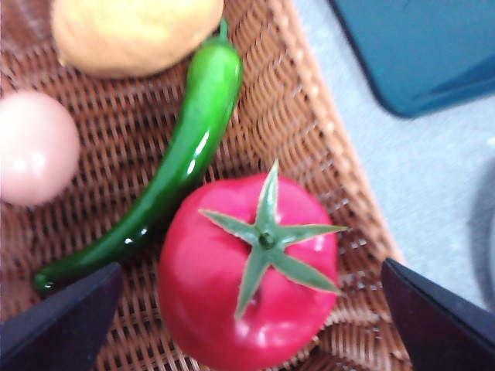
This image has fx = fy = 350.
Suppose a light puff of air blows the pale pink fruit @ (35,147) slightly toward the camera's left. Do the pale pink fruit @ (35,147) and the yellow round fruit @ (131,32) end up closer together or further apart? -> further apart
Suppose someone nudged the pale pink fruit @ (35,147) closer to the gripper. In the camera's view, would it shift left or right? -> right
Which piece, right or left, would the yellow round fruit @ (131,32) land in if the picture were sliced top to bottom at a point between the shiny red round tomato @ (249,271) and the yellow round fruit @ (131,32)? -> left
Reading the photo row by row from the top, which of the shiny red round tomato @ (249,271) or the yellow round fruit @ (131,32) would you reach first? -> the yellow round fruit
If the camera were level and pointing due south, would the long green pepper @ (167,178) be toward the east or west? -> east
If air were blown at the long green pepper @ (167,178) from the outside inward toward the photo's middle, which way would the long green pepper @ (167,178) be pushed, left or right? -> right
